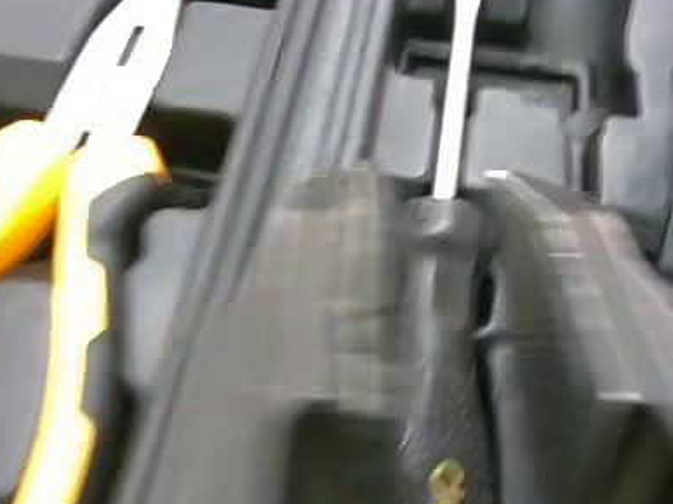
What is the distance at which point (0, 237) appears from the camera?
0.395 feet

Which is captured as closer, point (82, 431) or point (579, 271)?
point (579, 271)

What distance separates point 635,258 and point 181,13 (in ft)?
0.371

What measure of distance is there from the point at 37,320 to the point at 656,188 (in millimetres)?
109

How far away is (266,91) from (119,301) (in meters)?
0.046

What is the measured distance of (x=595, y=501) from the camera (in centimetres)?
6.8

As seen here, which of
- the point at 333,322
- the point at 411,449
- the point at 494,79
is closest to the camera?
the point at 333,322

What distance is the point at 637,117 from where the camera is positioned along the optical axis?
128 mm

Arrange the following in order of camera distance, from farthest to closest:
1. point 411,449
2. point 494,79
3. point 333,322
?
point 494,79
point 411,449
point 333,322

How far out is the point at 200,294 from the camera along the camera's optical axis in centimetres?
11.1

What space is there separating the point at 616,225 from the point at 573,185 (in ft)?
0.158

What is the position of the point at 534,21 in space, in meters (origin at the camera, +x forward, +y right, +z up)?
(0.152, 0.046, 0.053)

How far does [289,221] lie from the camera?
0.075 m

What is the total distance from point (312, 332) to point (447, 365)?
4.6cm

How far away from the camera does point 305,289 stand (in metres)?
0.065

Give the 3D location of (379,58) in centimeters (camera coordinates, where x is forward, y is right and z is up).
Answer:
(13.0, 0.8, 3.8)

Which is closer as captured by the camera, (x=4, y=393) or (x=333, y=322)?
(x=333, y=322)

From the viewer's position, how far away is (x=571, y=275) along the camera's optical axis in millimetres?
67

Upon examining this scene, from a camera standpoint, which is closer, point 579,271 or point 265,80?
point 579,271

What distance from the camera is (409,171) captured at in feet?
0.405

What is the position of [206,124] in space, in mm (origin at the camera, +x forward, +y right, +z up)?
(130, -24, 24)

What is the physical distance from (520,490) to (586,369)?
0.126 feet

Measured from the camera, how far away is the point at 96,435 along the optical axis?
110 millimetres
